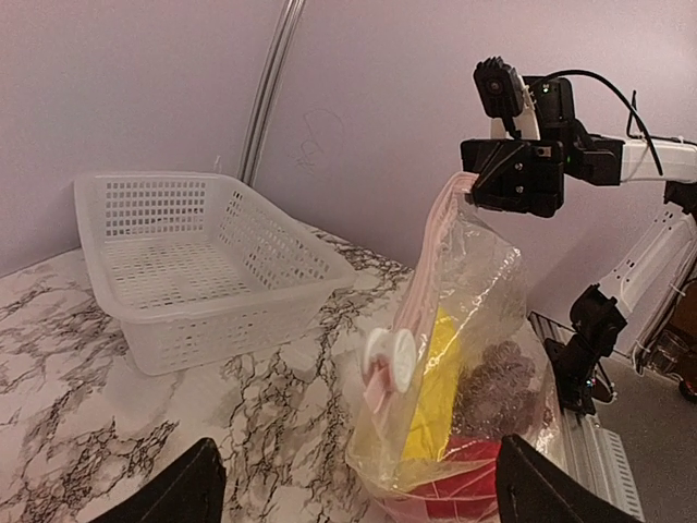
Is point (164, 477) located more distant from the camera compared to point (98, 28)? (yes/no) No
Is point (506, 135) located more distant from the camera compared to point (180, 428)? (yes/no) Yes
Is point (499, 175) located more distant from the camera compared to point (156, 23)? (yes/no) No
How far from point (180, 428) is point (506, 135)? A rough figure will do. 40 cm
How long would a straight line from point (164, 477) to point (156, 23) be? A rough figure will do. 60 cm
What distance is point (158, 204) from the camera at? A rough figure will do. 50 cm
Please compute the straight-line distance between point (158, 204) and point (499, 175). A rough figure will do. 48 cm
